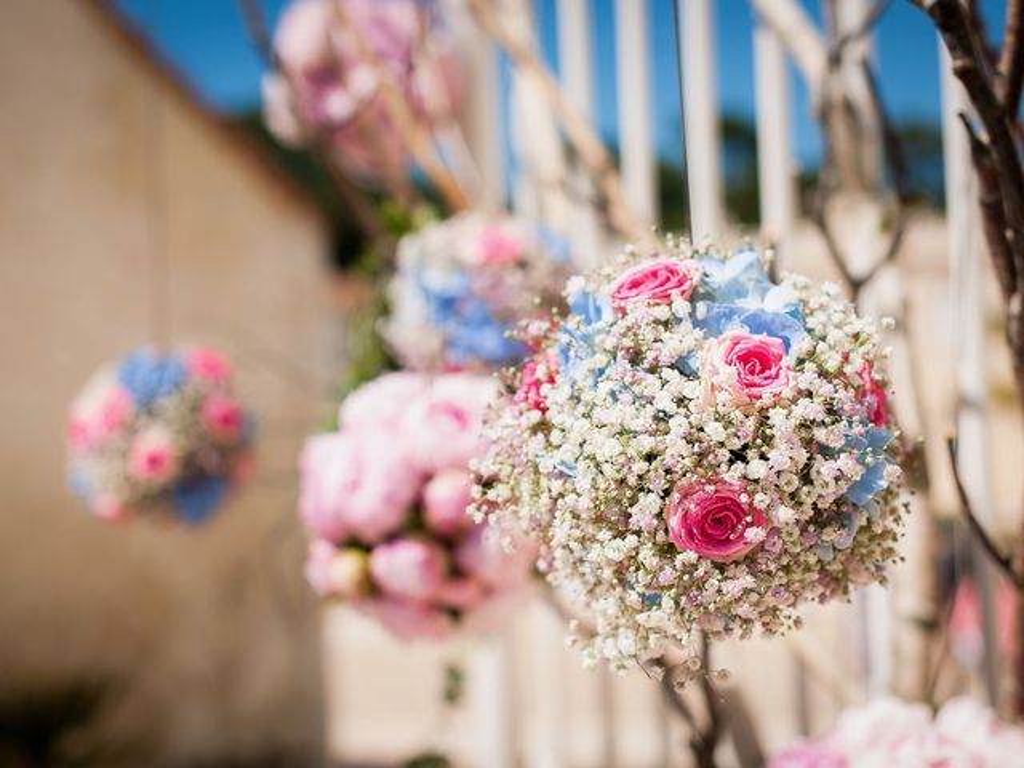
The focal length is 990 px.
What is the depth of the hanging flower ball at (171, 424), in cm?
145.6
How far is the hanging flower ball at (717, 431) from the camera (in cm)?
58.9
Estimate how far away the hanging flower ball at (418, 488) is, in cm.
97.9
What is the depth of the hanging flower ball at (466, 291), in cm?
121.8
